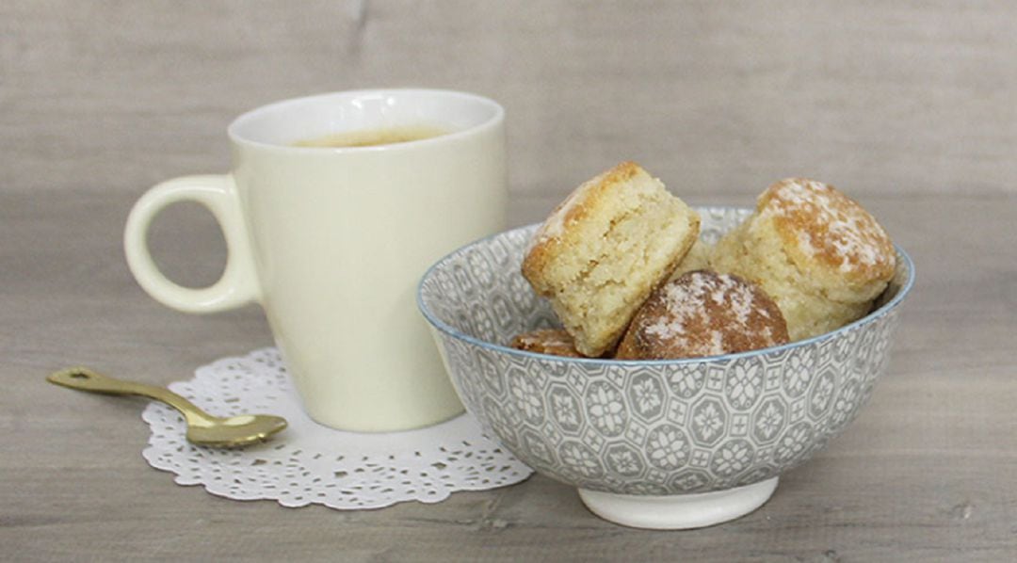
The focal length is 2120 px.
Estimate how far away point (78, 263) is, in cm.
87.5
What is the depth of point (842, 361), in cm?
57.5
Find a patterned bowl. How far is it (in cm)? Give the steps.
Location: (650, 402)
Edge pixels: (443, 354), (841, 426)
Apparent span = √((841 − 443)² + (426 − 354)²) = 404 px
Real span ≈ 11.0 cm
Distance from the camera = focal length × real span / apparent span = 2120 × 11.0 / 404 = 57.7 cm
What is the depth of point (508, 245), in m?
0.672
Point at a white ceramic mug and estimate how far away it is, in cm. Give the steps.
Location: (344, 242)
Edge pixels: (298, 392), (402, 89)
Apparent span = √((402 − 298)² + (392 − 89)²) = 320 px
Real span ≈ 10.1 cm
Distance from the camera = focal length × real span / apparent span = 2120 × 10.1 / 320 = 66.9 cm
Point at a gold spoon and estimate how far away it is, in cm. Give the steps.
Location: (190, 412)
Edge pixels: (50, 374), (267, 437)
Apparent span = √((267 − 50)² + (437 − 374)²) = 226 px
Real span ≈ 7.2 cm
Distance from the camera = focal length × real span / apparent span = 2120 × 7.2 / 226 = 67.5 cm
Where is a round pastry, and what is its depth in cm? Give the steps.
Location: (609, 252)
Edge pixels: (562, 323), (658, 181)
Apparent span = √((658 − 562)² + (323 − 181)²) = 171 px
Real span ≈ 4.9 cm
Distance from the camera = focal length × real span / apparent span = 2120 × 4.9 / 171 = 60.7 cm
